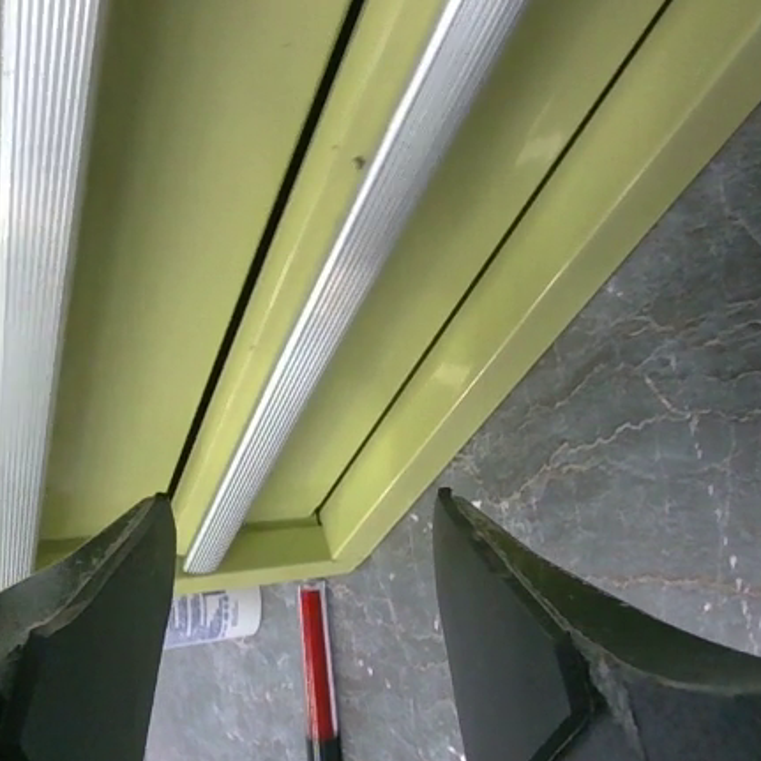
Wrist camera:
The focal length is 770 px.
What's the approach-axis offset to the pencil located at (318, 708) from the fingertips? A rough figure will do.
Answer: 3 cm
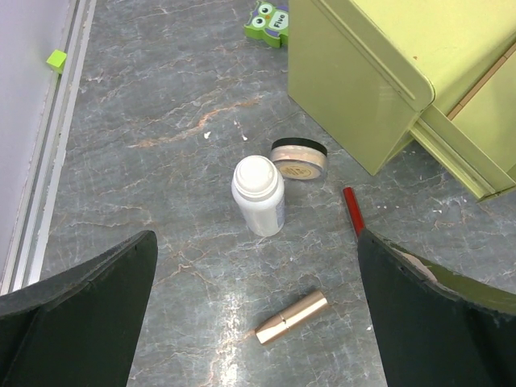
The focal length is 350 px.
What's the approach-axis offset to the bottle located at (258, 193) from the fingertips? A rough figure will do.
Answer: 9 cm
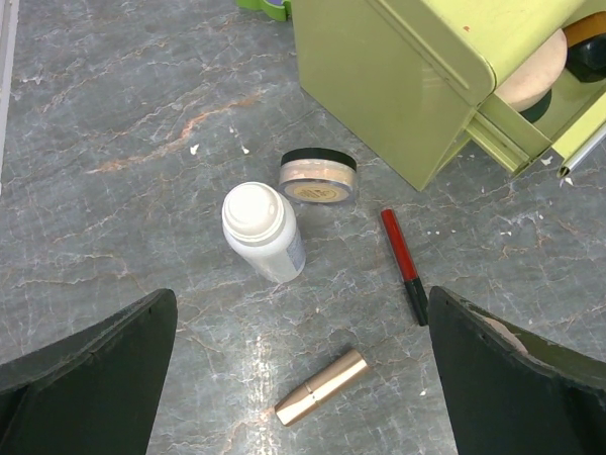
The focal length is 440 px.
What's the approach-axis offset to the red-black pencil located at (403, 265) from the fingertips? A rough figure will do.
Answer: 13 cm
